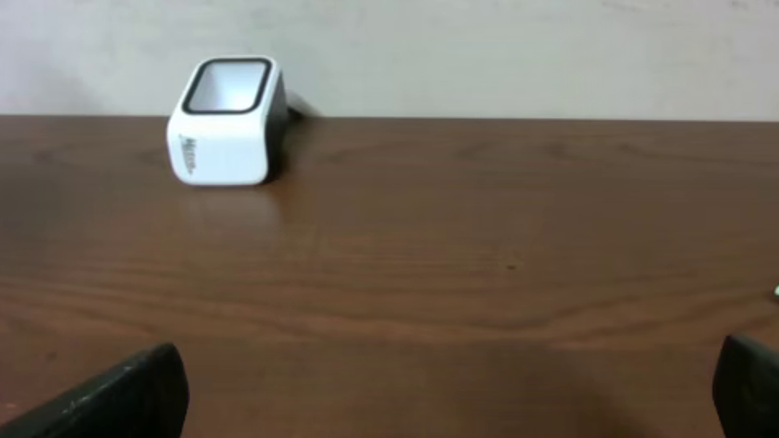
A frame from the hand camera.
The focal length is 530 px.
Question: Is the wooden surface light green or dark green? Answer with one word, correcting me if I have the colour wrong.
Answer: Brown

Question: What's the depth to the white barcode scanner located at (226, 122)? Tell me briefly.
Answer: That's 456 mm.

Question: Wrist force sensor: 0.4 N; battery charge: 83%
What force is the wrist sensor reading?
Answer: The wrist force sensor reads 0.4 N.

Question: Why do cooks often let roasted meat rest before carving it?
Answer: To keep it juicy

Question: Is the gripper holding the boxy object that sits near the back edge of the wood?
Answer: No, the gripper isn't holding it.

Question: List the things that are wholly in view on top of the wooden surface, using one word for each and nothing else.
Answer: Box

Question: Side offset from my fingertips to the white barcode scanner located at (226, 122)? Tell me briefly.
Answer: I'd say 189 mm to the left.

